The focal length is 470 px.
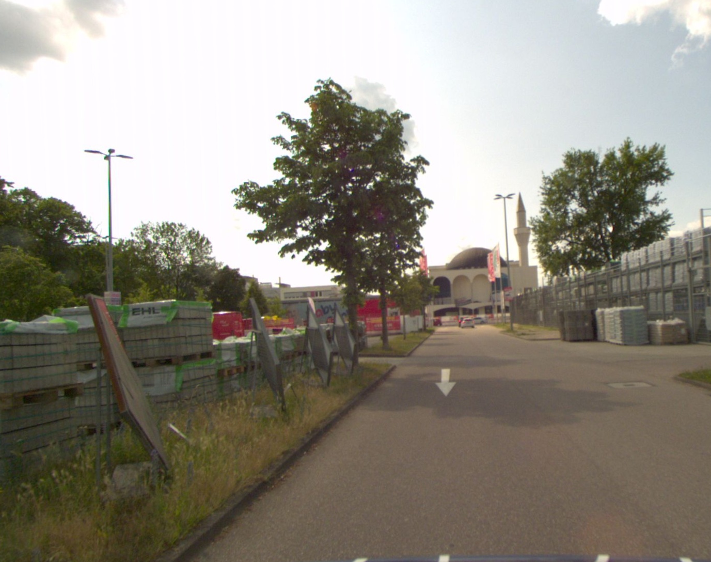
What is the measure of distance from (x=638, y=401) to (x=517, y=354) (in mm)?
10854

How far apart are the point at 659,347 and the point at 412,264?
11.0 metres

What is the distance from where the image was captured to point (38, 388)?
5.15m

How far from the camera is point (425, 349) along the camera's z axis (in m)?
24.0

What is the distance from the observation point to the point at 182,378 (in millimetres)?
7464

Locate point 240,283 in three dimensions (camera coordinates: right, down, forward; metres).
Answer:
(-16.05, 0.64, 74.27)

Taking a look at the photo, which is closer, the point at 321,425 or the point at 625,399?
the point at 321,425

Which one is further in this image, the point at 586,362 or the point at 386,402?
the point at 586,362

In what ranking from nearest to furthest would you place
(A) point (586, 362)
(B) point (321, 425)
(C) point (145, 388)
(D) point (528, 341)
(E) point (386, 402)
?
(B) point (321, 425) → (C) point (145, 388) → (E) point (386, 402) → (A) point (586, 362) → (D) point (528, 341)

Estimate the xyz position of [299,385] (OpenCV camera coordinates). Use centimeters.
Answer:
(-100, 205, 934)

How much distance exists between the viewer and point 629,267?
76.9 feet

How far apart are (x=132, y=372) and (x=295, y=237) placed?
19.7ft

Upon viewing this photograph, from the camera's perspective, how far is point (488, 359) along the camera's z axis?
55.5ft

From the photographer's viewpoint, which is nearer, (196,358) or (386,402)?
(196,358)

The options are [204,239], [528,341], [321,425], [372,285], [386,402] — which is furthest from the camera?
[204,239]

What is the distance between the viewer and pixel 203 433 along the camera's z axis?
17.8 feet

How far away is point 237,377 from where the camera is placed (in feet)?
30.1

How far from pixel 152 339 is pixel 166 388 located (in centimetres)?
74

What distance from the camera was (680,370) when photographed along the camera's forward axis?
35.5 ft

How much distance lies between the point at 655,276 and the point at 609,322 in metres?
4.36

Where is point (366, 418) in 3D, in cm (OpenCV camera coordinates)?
(23, 233, 790)

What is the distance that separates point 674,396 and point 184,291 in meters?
73.9

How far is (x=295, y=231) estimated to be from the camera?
13.2 m
